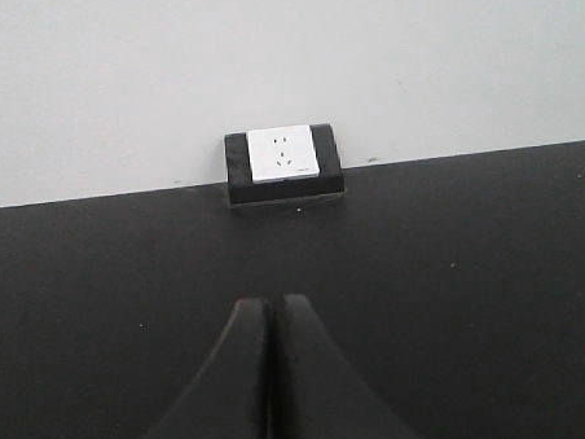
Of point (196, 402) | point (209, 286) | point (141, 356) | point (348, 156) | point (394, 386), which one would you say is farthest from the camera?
point (348, 156)

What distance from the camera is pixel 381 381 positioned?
46.6cm

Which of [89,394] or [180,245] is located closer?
[89,394]

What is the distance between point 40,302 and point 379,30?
0.516m

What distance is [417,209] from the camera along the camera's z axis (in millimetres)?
737

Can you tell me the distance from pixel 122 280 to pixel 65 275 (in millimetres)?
68

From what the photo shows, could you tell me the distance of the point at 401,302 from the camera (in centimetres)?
56.1

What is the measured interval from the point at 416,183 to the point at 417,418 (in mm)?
424

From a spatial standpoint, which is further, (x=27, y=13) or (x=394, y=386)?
(x=27, y=13)

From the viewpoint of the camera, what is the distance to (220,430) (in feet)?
0.250

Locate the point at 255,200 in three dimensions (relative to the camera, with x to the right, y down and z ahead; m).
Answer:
(-0.045, -0.024, 0.790)

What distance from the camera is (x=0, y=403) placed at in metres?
0.475

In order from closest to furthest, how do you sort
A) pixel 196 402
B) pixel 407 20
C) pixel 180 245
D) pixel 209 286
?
pixel 196 402, pixel 209 286, pixel 180 245, pixel 407 20

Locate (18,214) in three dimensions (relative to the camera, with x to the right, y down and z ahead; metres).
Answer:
(-0.350, -0.007, 0.815)

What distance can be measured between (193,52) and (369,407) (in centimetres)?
76.4

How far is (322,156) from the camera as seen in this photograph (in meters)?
0.810

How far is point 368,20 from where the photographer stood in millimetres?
804

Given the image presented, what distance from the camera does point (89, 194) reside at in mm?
854

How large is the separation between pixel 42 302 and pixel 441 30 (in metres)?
0.576

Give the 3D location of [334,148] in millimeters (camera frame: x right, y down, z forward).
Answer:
(54, -91, 820)

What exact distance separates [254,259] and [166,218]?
0.552 feet

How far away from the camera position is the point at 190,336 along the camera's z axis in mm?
539
